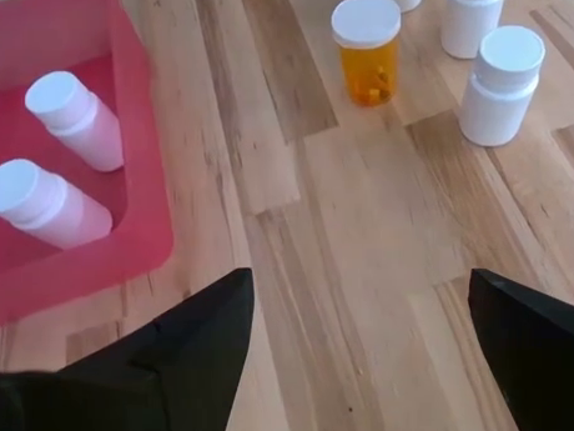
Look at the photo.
Q: distance between the point at 379,314 and the point at 331,376? I need it in inches. Round it.
2
Find the depth of the point at 379,314. I need it in inches. Round it.
9
the point at 483,113 or the point at 483,420 nearer to camera
point at 483,420
Checking: how far is the point at 196,245 from my camera right now? I need it in inches. Round it.
11
Distance between the point at 544,123 and the point at 483,420 please
I need it in inches. Round it.
8
Tell me if the point at 302,145 is nearer to the camera than 30 inches.
Yes.
